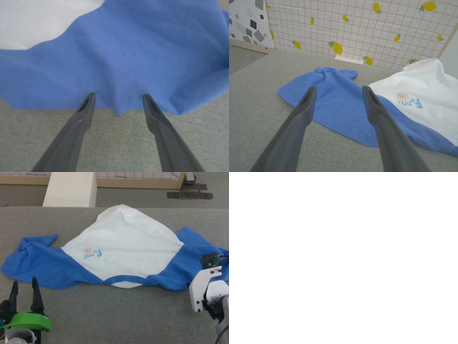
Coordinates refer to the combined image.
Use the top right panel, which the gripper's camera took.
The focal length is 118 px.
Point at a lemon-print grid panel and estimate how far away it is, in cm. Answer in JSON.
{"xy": [374, 31], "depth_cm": 77.4}
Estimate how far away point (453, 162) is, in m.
0.159
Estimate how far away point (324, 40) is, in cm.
89.8
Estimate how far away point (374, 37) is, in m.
0.793
